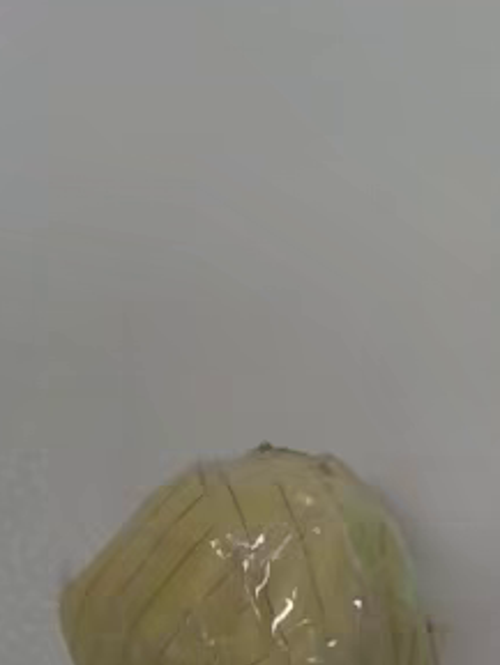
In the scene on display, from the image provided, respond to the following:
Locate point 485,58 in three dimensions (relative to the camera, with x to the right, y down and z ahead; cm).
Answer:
(6.2, -7.1, 24.6)

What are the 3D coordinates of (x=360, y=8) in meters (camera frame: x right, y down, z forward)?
(0.029, -0.085, 0.250)

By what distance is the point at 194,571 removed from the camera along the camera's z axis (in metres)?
0.139

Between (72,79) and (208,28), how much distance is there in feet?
0.123

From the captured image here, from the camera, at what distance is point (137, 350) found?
0.696 ft

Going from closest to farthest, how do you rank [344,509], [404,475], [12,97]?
1. [344,509]
2. [404,475]
3. [12,97]

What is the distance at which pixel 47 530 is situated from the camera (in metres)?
0.196

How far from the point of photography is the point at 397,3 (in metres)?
0.251

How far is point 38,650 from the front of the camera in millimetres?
187

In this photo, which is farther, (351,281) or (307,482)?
(351,281)

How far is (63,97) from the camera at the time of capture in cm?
23.6

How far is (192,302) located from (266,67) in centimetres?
6.8

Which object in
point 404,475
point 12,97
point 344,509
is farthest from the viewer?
point 12,97

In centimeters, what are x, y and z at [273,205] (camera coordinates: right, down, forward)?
(0.6, -3.0, 22.7)

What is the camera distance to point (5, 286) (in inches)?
8.55

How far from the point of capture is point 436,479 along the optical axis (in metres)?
0.203

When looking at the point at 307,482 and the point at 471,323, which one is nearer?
the point at 307,482

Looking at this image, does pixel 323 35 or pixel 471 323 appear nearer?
pixel 471 323

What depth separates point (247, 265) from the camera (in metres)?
0.221

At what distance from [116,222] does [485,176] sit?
0.304 ft

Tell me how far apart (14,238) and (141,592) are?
108 millimetres
